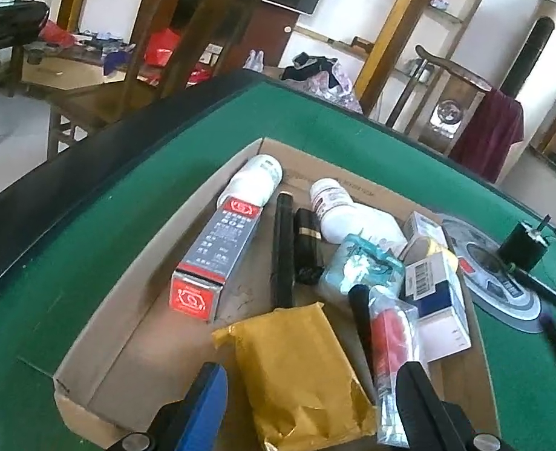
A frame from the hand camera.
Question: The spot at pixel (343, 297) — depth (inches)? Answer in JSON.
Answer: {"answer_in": 8.8}

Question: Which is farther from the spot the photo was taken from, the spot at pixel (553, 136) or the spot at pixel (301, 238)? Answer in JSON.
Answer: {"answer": "spot at pixel (553, 136)"}

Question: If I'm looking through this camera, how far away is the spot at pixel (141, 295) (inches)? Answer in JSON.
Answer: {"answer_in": 7.0}

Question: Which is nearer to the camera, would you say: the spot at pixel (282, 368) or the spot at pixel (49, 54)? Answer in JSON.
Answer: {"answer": "spot at pixel (282, 368)"}

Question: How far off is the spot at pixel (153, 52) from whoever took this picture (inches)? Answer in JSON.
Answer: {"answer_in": 77.7}

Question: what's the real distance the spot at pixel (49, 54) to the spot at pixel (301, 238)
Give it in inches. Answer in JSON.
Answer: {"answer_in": 65.6}

